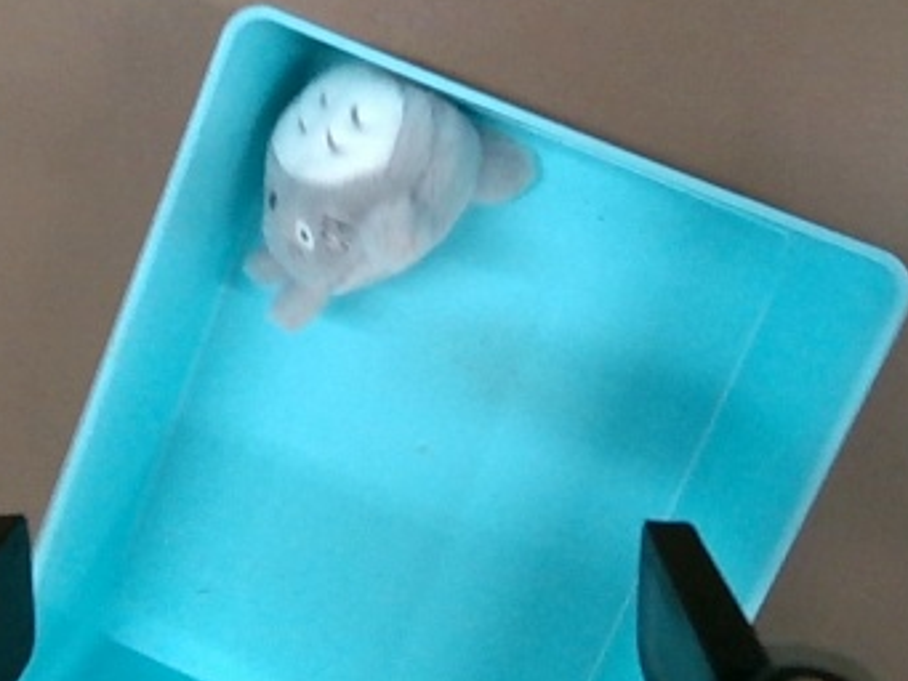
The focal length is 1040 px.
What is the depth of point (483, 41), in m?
0.439
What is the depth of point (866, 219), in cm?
42.9
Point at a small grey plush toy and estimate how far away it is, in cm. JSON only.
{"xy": [376, 163], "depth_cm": 36.4}
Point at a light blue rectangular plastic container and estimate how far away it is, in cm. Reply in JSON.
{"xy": [342, 544], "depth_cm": 47.2}
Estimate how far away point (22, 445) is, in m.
0.486
